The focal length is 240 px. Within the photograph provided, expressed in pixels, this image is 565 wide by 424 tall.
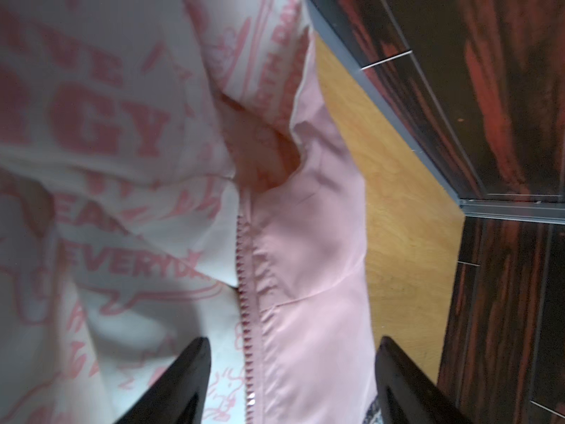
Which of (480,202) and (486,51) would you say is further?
(480,202)

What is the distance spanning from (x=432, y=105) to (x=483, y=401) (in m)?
0.59

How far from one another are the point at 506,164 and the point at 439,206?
112 millimetres

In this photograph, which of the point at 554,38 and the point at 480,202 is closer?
the point at 554,38

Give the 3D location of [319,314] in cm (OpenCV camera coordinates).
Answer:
(2.0, 5.1, 12.5)

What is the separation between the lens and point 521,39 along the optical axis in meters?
0.19

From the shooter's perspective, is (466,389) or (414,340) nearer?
(414,340)

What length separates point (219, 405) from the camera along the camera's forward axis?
110 mm

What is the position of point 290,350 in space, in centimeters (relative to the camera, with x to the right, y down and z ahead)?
(0.4, 6.6, 12.0)

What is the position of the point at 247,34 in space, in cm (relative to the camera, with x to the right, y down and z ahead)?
(-1.7, -8.1, 11.8)

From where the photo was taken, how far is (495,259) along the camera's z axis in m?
0.54

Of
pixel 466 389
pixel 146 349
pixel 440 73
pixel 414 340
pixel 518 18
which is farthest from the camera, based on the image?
pixel 466 389

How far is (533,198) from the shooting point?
477 mm

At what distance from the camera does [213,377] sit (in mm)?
108

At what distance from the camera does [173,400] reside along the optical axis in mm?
66

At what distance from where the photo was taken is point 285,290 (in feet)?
0.39

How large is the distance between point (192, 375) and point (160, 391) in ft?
0.05

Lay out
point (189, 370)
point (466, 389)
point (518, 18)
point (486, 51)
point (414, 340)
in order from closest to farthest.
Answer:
point (189, 370)
point (518, 18)
point (486, 51)
point (414, 340)
point (466, 389)

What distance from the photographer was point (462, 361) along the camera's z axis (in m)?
0.53

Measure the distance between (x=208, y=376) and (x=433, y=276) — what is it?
48.4cm

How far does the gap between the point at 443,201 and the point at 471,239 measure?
0.23 m

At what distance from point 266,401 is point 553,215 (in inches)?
26.74

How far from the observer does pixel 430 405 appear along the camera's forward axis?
60 mm
